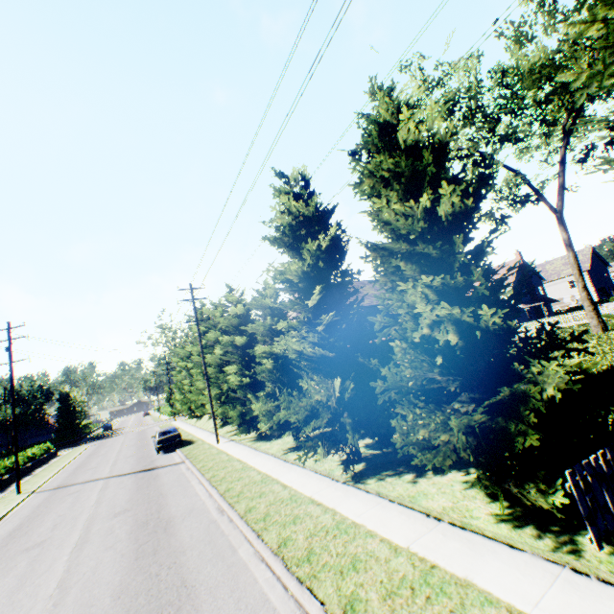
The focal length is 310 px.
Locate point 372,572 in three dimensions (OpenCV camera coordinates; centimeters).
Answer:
(119, 479, 555)

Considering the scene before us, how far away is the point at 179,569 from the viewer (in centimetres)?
733

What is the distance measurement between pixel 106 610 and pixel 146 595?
2.57ft

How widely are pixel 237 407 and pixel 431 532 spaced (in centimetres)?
1533

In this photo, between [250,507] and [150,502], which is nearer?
[250,507]

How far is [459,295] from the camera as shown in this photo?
691cm

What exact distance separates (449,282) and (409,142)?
386 cm

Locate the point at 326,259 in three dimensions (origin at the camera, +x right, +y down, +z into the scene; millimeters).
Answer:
(790, -1907, 12328)

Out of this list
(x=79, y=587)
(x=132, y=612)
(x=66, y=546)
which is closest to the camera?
(x=132, y=612)

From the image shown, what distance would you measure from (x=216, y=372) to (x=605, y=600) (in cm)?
2433

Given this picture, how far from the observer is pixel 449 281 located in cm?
658

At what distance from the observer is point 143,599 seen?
21.5ft

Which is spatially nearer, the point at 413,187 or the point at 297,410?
the point at 413,187

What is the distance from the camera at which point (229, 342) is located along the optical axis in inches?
857

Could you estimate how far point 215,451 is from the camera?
1917cm

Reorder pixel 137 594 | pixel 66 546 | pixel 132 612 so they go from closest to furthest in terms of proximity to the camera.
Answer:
pixel 132 612
pixel 137 594
pixel 66 546

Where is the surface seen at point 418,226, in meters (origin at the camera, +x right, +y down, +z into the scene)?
(2.50, -1.79, 6.87)

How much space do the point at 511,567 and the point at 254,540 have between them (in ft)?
18.2

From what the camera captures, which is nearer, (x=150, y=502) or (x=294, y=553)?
(x=294, y=553)

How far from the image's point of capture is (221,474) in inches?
548

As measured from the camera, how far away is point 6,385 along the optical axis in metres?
53.3

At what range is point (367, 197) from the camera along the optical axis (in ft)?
27.4

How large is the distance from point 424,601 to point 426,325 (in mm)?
4696
